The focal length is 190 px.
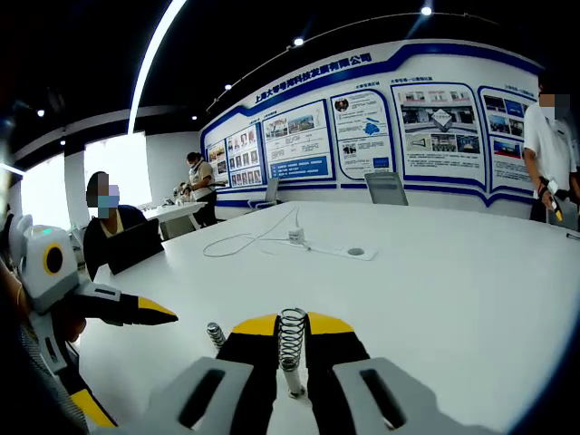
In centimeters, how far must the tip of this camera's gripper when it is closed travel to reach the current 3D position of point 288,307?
15.5

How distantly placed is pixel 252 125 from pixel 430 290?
10.973ft

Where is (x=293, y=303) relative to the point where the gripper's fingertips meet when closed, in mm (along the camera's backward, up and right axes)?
(-149, -59, -5)

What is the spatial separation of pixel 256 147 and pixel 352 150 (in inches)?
65.58

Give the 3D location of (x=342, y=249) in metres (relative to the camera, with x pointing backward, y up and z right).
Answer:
(-0.449, -0.061, 0.117)

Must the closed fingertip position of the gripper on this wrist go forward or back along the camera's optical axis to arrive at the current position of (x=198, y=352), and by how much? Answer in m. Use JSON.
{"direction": "forward", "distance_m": 0.051}

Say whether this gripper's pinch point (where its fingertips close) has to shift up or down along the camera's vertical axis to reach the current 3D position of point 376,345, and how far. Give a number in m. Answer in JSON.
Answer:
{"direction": "down", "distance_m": 0.077}

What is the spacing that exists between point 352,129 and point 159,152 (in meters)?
4.192

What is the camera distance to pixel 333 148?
7.047 ft

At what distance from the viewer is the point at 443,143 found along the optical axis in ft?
4.327

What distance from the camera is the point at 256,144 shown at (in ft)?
9.685

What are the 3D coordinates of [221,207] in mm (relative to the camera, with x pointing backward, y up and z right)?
(-4305, 413, -1714)

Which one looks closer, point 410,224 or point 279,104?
point 410,224

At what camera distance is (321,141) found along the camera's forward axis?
2229 mm

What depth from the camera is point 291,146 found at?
99.72 inches

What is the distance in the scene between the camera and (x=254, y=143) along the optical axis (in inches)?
117.78

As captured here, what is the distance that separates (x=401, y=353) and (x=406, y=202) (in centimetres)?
154.2

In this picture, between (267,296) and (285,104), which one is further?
(285,104)

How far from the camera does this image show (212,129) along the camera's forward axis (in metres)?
3.733

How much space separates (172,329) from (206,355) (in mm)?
84

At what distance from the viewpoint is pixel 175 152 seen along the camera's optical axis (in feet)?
12.404

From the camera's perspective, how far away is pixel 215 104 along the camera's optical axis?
3.369 meters

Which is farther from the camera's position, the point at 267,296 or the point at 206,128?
the point at 206,128

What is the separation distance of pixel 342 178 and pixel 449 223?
178.5cm

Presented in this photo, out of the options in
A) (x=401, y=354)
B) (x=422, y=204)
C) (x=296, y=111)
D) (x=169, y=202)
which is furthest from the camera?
(x=169, y=202)

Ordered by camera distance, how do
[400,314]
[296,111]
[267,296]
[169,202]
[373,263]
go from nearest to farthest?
[400,314]
[267,296]
[373,263]
[296,111]
[169,202]

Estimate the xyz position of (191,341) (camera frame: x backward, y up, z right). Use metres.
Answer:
(-0.194, -0.157, -0.137)
